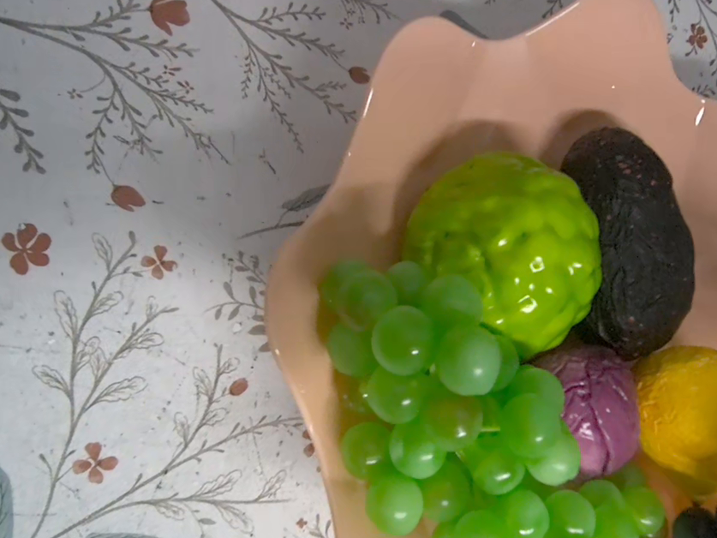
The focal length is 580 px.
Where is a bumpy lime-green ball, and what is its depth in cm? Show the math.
Pixel: (502, 225)
Edge pixels: (440, 178), (590, 304)
Apparent size = sqrt((590 - 440)^2 + (304 - 178)^2) = 196 px
True size ≈ 6.9 cm
Distance = focal length * true size / apparent size = 580 * 6.9 / 196 = 20.4 cm
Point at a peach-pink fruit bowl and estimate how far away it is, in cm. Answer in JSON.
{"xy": [462, 93], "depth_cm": 22.4}
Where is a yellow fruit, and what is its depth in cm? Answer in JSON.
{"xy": [696, 393], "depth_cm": 23.1}
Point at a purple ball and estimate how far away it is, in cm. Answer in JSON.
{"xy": [600, 383], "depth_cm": 21.9}
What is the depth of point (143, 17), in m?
0.233
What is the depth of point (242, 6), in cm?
24.6
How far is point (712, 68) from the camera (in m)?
0.324
